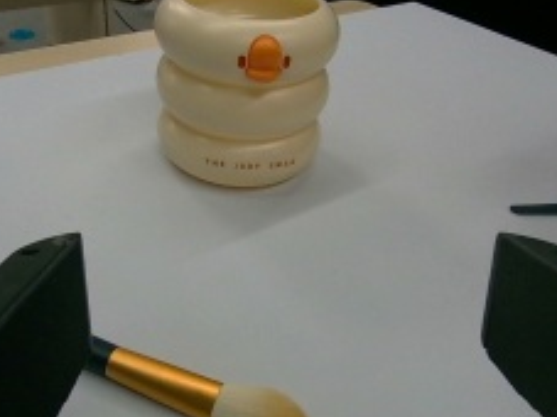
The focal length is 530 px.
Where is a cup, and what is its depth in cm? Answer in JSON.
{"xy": [246, 30], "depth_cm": 25.9}
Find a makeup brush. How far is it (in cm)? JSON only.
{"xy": [251, 413], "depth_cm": 19.0}
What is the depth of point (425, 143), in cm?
38.6
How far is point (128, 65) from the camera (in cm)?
45.2
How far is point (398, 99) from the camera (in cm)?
44.2
